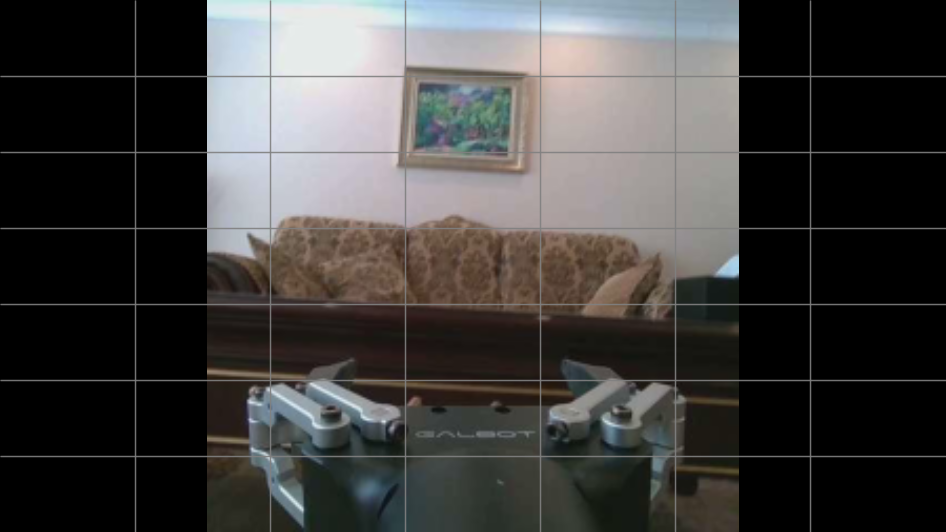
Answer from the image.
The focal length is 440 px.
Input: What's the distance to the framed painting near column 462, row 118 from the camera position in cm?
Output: 281
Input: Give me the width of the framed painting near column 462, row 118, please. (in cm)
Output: 81
